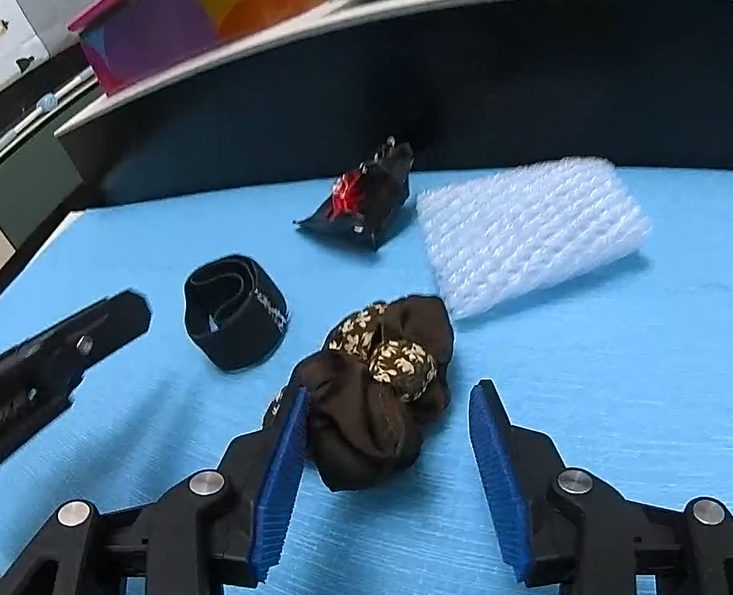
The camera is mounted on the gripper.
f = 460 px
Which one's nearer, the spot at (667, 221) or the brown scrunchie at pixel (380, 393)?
Going with the brown scrunchie at pixel (380, 393).

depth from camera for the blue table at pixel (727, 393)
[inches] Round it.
It's about 5 inches away.

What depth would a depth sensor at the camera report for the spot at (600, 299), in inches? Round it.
Looks like 6 inches.

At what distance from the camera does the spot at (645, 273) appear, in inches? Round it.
6 inches from the camera.

